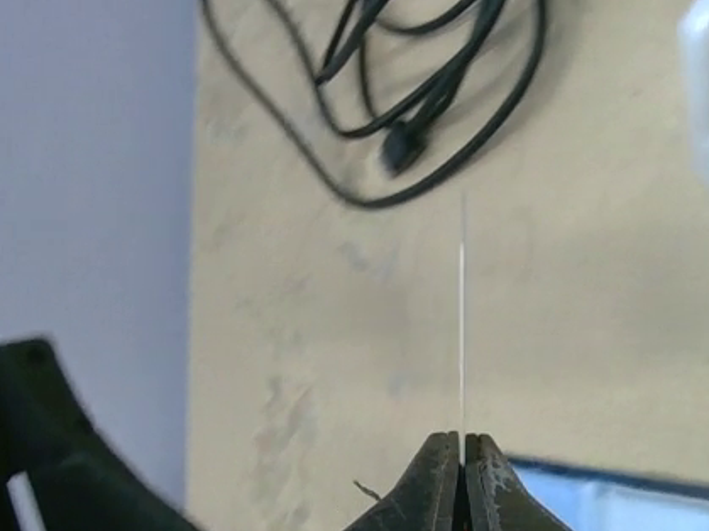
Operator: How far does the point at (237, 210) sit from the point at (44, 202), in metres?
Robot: About 0.190 m, straight-line.
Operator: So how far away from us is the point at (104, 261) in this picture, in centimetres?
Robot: The point at (104, 261) sits about 73.2 cm away.
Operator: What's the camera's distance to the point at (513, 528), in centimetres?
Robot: 8.8 cm or so.
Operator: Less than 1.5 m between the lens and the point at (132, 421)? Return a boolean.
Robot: True
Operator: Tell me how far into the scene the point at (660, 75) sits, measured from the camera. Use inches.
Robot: Around 11.4 in.
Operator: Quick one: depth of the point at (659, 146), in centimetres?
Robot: The point at (659, 146) sits about 28.9 cm away.
